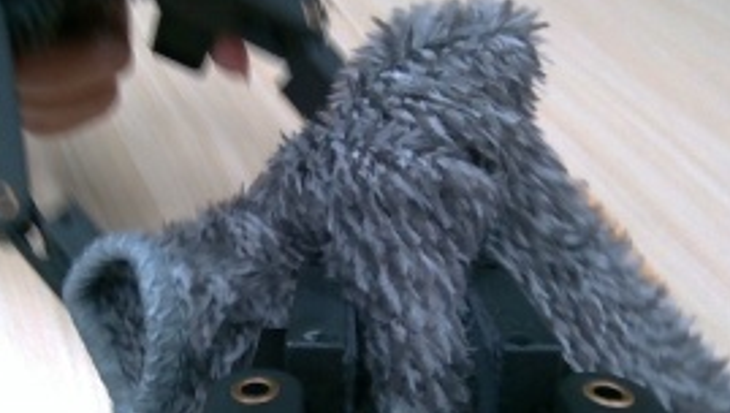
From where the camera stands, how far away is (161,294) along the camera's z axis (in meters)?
0.087

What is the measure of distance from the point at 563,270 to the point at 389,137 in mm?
36

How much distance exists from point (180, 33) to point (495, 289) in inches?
4.96

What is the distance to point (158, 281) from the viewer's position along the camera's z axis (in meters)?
0.087

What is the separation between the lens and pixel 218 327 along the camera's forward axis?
0.088 meters

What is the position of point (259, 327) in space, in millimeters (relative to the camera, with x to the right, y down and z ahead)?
(-16, 18, 88)

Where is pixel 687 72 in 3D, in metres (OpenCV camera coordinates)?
(0.200, -0.082, 0.381)

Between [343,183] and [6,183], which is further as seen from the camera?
[6,183]

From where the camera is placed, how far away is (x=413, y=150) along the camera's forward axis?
8.8cm

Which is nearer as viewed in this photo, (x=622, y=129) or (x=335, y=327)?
(x=335, y=327)

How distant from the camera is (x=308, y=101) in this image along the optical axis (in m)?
0.168

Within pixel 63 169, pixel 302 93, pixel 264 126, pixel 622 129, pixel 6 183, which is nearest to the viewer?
pixel 6 183

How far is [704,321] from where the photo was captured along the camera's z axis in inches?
9.95

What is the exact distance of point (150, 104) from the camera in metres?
0.302

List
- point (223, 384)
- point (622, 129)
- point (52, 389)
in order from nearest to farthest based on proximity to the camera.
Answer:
1. point (223, 384)
2. point (52, 389)
3. point (622, 129)

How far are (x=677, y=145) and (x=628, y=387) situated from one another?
30.3 centimetres

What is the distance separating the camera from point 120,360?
0.099 m

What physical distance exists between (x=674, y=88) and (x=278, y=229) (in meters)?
0.347

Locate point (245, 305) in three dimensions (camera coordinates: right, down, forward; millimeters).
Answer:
(-18, 15, 89)

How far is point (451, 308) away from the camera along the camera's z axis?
82 millimetres

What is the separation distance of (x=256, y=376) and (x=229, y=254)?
0.027 metres

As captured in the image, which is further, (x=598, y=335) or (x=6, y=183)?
(x=6, y=183)

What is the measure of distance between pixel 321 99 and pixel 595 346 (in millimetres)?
100
